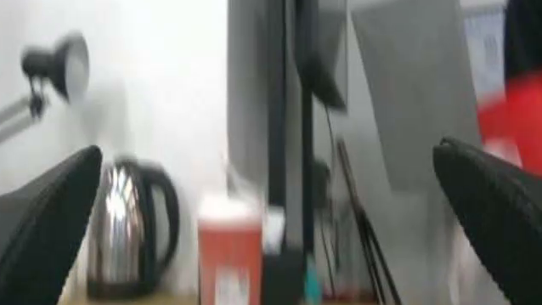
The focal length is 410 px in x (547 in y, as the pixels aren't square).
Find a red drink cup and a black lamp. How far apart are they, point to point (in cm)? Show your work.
Red drink cup: pixel (230, 223), depth ≈ 45.7 cm
Black lamp: pixel (63, 65), depth ≈ 88.2 cm
Offset in the image plane ≈ 40.0 cm
Depth offset = 88.2 − 45.7 = 42.5 cm
Total distance = √(offset in the image plane² + depth offset²) = √(40.0² + 42.5²) = 58.4 cm
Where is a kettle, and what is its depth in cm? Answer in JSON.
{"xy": [126, 267], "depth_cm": 89.4}
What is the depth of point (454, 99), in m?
1.610
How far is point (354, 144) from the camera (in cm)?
301.8
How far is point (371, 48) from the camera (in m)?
1.864
